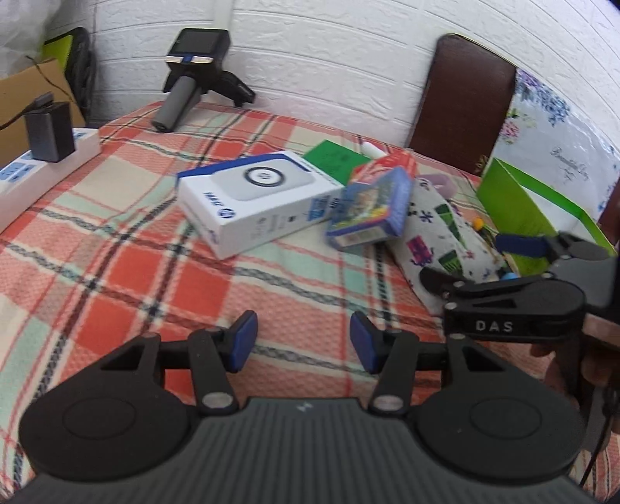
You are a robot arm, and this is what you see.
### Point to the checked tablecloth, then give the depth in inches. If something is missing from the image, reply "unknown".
(155, 248), 7.0in

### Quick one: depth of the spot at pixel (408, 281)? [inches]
The spot at pixel (408, 281) sits about 8.3in away.

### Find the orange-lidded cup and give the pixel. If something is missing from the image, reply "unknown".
unknown

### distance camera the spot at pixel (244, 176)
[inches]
8.1in.

